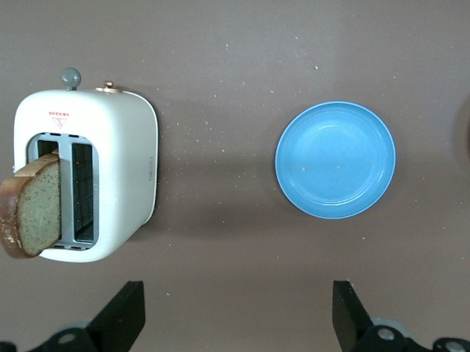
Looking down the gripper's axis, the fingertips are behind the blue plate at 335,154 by 15.1 inches.
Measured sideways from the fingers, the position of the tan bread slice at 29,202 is 9.5 inches to the left.
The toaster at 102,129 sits 11.8 inches from the gripper's fingertips.
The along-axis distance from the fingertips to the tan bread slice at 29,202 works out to 7.1 inches.
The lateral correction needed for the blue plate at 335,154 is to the right.
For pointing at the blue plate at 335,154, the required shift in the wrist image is up.
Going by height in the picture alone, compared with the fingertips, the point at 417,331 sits lower.
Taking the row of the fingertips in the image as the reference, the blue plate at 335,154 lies above it.
